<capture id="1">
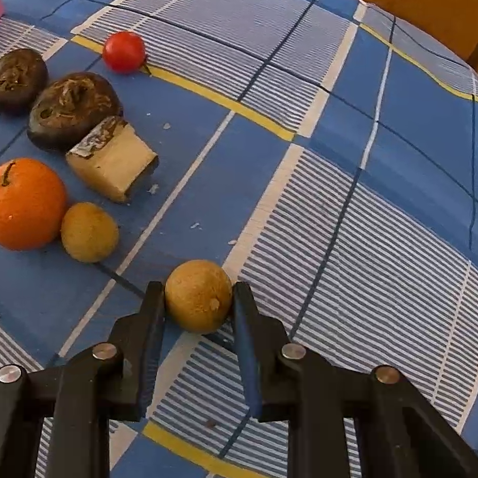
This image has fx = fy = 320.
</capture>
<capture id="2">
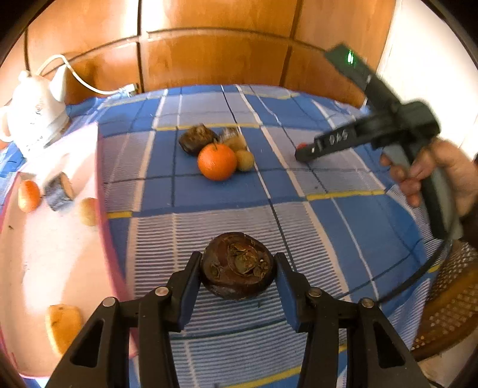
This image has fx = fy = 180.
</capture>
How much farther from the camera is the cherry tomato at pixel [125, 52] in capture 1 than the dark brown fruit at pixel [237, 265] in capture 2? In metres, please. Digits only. 0.066
